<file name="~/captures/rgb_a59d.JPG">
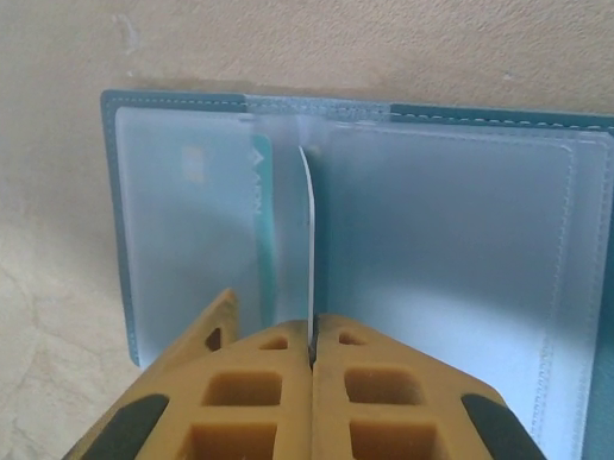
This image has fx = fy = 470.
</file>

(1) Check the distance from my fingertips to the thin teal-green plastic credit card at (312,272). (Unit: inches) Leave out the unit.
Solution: 1.2
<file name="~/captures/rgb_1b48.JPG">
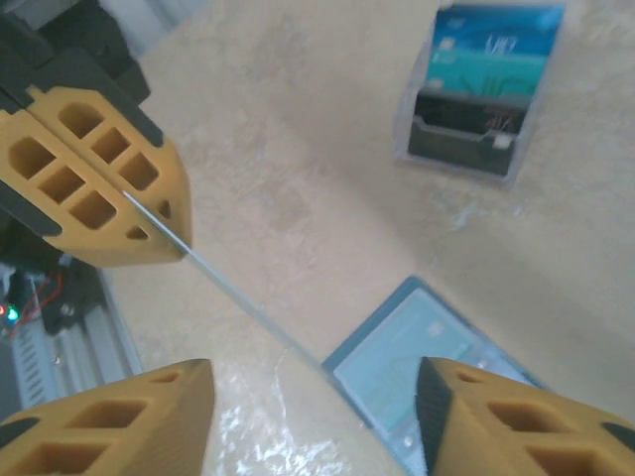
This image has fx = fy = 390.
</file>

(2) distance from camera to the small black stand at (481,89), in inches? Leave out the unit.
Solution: 12.5
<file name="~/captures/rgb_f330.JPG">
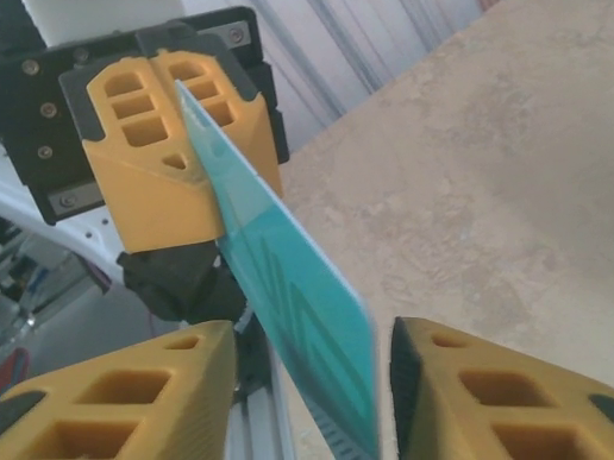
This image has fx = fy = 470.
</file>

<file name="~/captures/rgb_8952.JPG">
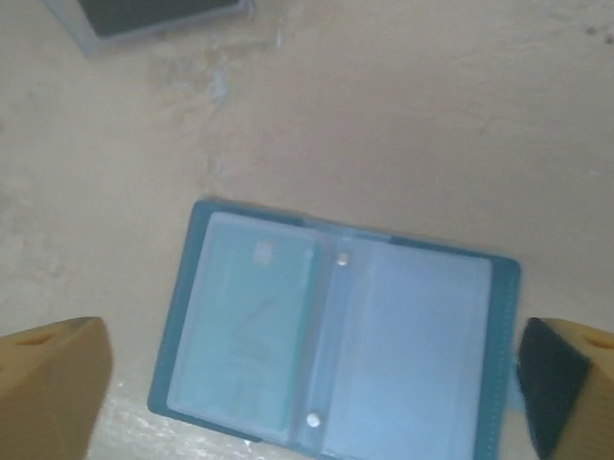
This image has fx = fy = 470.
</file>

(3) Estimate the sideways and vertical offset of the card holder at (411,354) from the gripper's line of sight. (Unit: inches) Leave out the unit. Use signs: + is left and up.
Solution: -1.6, -3.6
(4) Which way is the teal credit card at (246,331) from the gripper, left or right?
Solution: left
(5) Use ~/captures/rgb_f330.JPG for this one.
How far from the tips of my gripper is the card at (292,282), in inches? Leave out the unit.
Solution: 0.9
